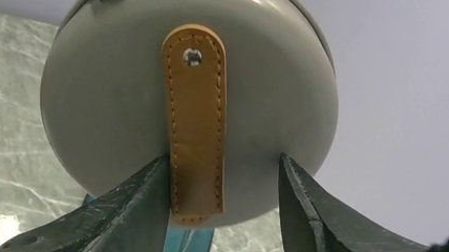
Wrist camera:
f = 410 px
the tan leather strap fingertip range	2.7 centimeters
